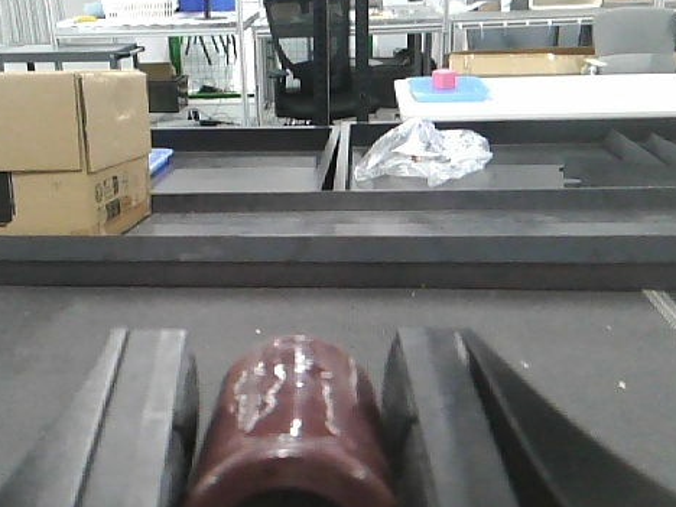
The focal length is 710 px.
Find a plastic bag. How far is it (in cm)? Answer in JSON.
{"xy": [416, 150], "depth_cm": 156.5}
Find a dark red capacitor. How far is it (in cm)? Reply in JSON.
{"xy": [295, 439], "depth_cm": 9.1}
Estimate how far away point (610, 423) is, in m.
0.667
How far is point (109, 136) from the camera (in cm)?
100.5
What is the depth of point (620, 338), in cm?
79.9
